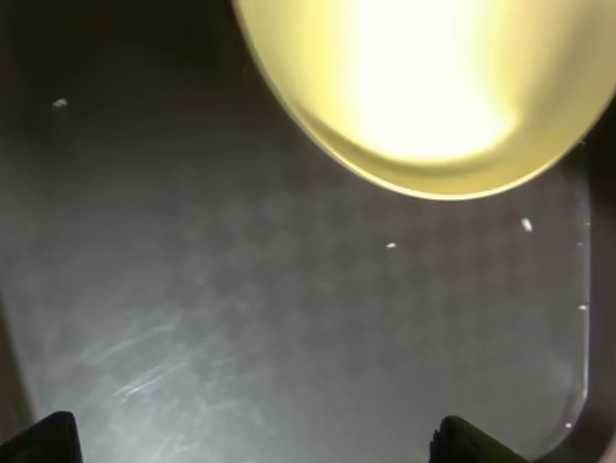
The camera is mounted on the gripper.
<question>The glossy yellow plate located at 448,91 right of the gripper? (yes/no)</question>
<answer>yes</answer>
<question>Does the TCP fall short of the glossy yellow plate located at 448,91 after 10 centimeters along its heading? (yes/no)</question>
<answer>yes</answer>
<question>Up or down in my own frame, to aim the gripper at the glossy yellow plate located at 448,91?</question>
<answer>up</answer>
